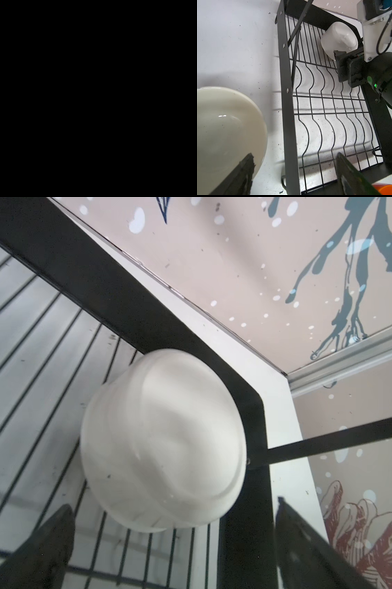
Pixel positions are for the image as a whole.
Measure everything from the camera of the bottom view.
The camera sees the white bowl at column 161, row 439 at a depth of 5 inches.
